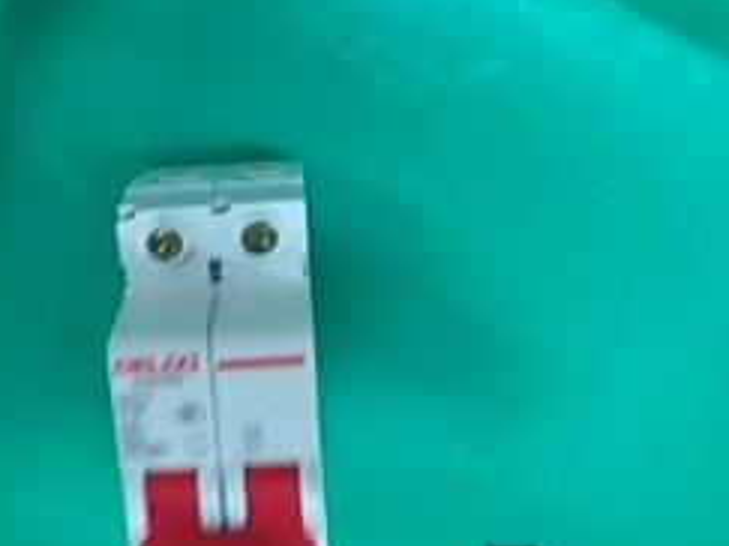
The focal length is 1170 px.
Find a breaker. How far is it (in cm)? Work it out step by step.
Location: (217, 376)
Edge pixels: (109, 381), (315, 368)
Size in the image = √((315 - 109)² + (381 - 368)²) = 206 px
Actual size ≈ 3.5 cm
Depth = focal length · actual size / size in the image = 1170 · 3.5 / 206 = 19.9 cm
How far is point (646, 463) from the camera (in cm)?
26.5
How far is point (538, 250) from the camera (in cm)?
25.4
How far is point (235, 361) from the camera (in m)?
0.197
